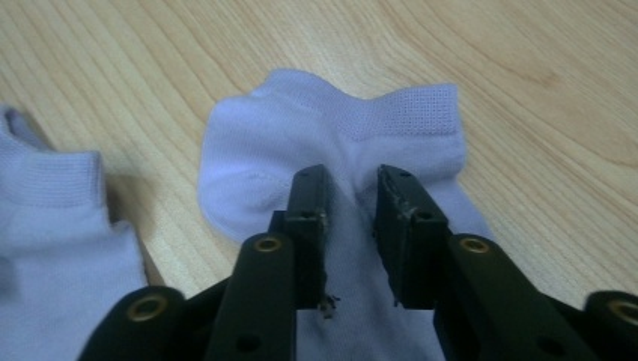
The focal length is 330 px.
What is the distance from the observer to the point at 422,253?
73 mm

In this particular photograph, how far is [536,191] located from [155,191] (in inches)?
5.28

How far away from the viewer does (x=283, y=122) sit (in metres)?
0.097

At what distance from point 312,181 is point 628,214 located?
111 mm

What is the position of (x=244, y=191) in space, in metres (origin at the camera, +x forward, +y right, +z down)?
(0.094, -0.021, 0.003)

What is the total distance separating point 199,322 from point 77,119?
106 millimetres

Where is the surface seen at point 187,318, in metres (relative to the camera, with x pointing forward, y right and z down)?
(0.058, -0.023, 0.025)

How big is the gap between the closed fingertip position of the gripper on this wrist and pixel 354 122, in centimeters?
2.7

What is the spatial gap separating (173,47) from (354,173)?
0.093 meters

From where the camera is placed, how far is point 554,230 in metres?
0.111

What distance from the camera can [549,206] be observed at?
0.113m

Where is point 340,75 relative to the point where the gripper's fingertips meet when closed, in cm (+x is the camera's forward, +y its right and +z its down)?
(1.5, 0.0, -4.7)

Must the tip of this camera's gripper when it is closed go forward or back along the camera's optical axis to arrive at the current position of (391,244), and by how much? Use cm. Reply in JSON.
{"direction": "back", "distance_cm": 3.2}

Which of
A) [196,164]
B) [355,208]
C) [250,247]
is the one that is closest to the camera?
[250,247]

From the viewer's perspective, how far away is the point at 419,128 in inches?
3.82

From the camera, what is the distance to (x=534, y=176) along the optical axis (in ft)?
0.380

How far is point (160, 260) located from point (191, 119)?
5.2 cm

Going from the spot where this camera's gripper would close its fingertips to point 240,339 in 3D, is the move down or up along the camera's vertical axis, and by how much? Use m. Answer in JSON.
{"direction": "down", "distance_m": 0.017}

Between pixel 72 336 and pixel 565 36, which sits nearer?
pixel 72 336

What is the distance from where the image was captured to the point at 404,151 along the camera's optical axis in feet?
0.321

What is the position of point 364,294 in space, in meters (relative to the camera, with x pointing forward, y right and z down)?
(0.089, 0.013, 0.031)

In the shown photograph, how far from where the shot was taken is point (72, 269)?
0.105 meters

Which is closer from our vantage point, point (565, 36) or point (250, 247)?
point (250, 247)

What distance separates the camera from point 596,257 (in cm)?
10.8

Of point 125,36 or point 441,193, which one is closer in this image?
point 441,193

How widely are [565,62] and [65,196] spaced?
187mm

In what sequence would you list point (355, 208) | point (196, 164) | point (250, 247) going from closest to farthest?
1. point (250, 247)
2. point (355, 208)
3. point (196, 164)
